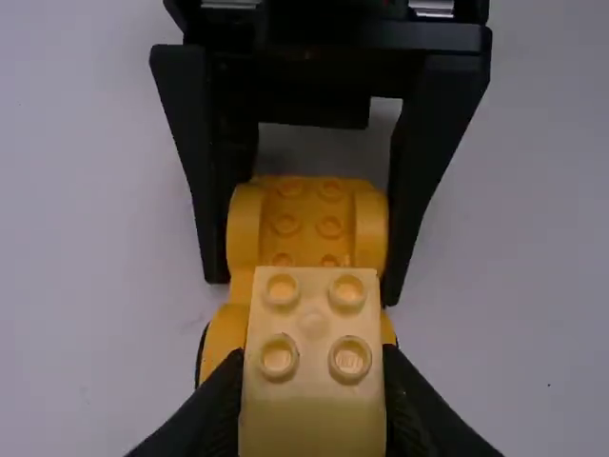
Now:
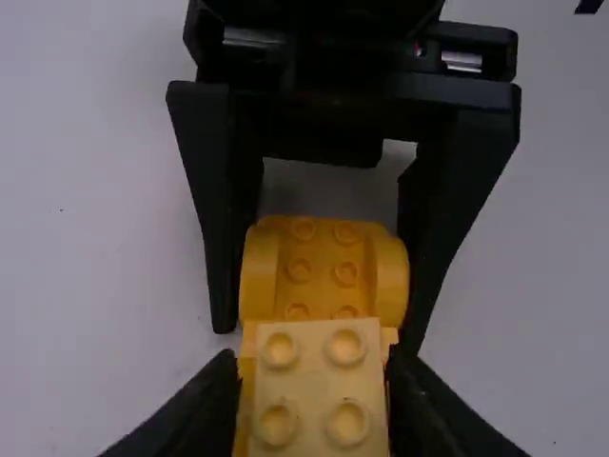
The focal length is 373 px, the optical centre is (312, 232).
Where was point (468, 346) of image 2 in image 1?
[460, 299]
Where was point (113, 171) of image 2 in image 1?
[119, 146]
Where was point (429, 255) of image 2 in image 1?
[410, 206]
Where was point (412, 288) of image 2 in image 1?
[396, 240]
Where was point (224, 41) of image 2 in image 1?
[202, 5]
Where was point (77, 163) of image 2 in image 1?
[86, 139]
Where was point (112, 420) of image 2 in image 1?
[123, 367]
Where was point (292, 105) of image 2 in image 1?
[273, 65]
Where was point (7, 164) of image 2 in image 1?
[23, 143]
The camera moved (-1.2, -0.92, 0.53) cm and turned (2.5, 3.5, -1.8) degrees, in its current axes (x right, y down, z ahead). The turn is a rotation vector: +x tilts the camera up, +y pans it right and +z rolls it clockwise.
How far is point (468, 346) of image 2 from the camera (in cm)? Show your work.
Match in image 1: (460, 299)
Lens distortion: small
Corrected for the turn = (460, 299) rotated by (-2.5, -3.5, 1.8) degrees = (433, 319)
Disparity in x = 433 - 468 = -35 px
Pixels from centre = 433 - 312 = 121 px
Depth = (focal length * move right - pixels from centre * move ahead) / disparity = (373 * (-1.2) - 121 * 0.53) / (-35) = (-447.6 - 64.13) / (-35) = -511.73 / (-35) = 14.6 cm
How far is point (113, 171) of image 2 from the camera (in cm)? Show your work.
Match in image 1: (119, 146)
Lens distortion: small
Corrected for the turn = (119, 146) rotated by (-2.5, -3.5, 1.8) degrees = (94, 154)
Disparity in x = 94 - 113 = -19 px
Pixels from centre = 94 - 312 = -218 px
Depth = (focal length * move right - pixels from centre * move ahead) / disparity = (373 * (-1.2) - (-218) * 0.53) / (-19) = (-447.6 - (-115.54)) / (-19) = -332.06 / (-19) = 17.5 cm
